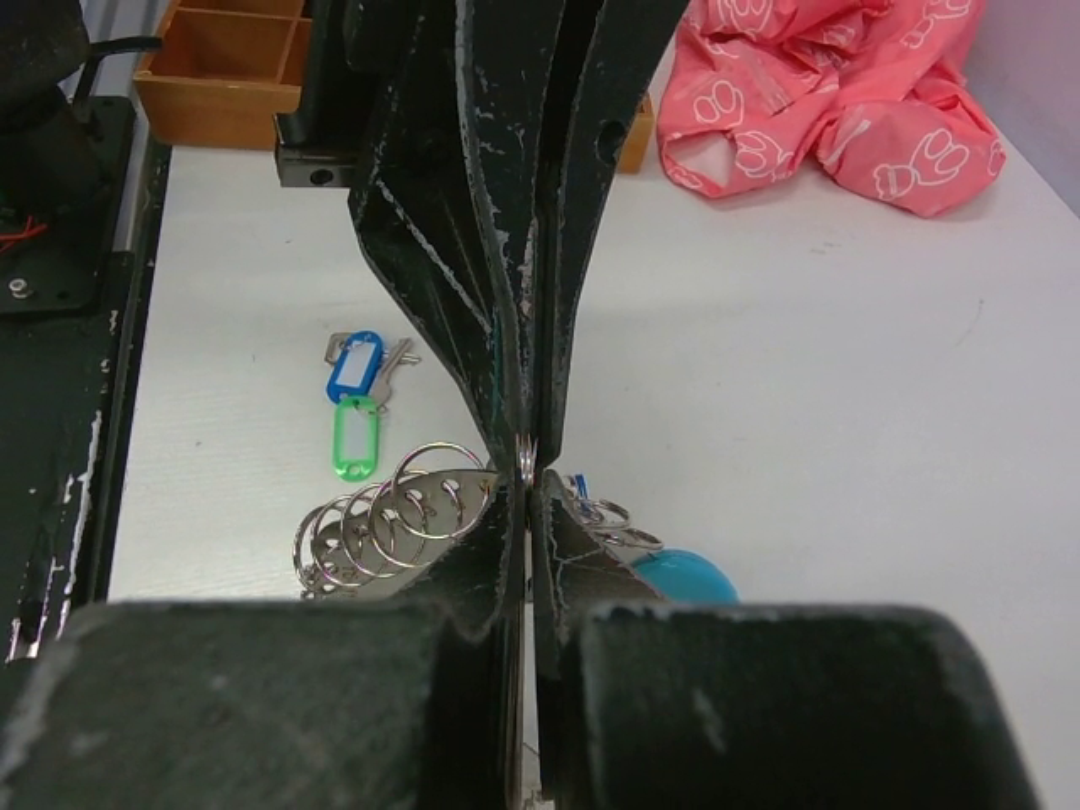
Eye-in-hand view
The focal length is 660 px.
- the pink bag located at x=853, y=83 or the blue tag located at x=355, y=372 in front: The blue tag.
